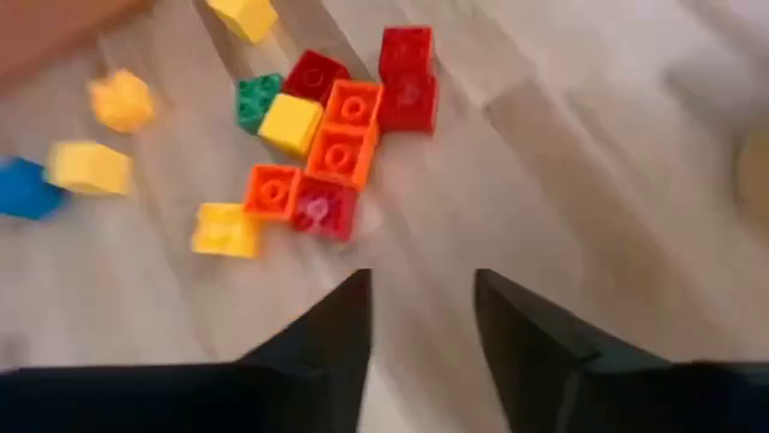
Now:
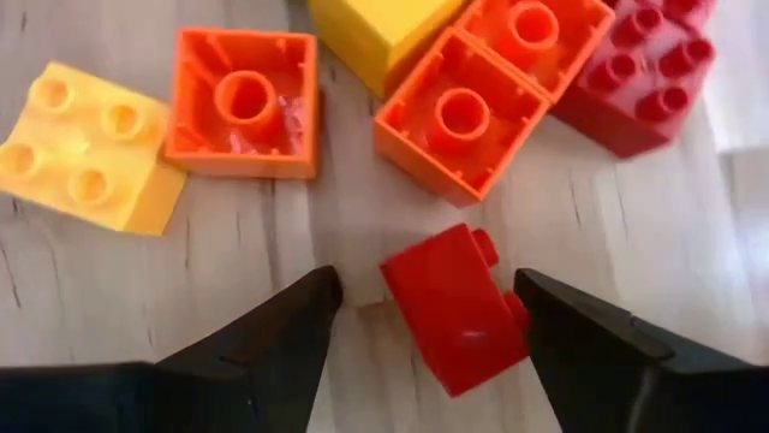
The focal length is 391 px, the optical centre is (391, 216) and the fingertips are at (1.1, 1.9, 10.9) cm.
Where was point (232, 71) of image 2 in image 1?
[266, 182]
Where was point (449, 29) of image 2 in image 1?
[319, 128]
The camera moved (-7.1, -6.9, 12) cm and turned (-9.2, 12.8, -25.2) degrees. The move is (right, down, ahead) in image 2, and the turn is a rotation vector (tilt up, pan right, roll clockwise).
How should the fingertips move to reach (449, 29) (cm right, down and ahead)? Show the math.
Same point in image 1: (319, 128)
Lens distortion: small
Corrected for the turn = (319, 128) rotated by (9.2, -12.8, 25.2) degrees = (285, 7)
Parallax in x = 285 - 449 = -164 px
Pixels from centre = 285 - 391 = -106 px
Depth = (focal length · move right - pixels from centre · move ahead) / parallax = (391 · (-7.1) - (-106) · 12) / (-164) = (-2776.1 - (-1272)) / (-164) = -1504.1 / (-164) = 9.2 cm
Right of the camera = (x - centre x) · depth / focal length = (449 - 391) · 9.2 / 391 = 1.4 cm
Down from the camera = (y - centre y) · depth / focal length = (29 - 216) · 9.2 / 391 = -4.4 cm
From the fingertips = (right, down, depth) - fingertips = (1.4, -4.4, 9.2) - (1.1, 1.9, 10.9) = (0.3, -6.3, -1.7) cm
Is that point where the fingertips would close? no
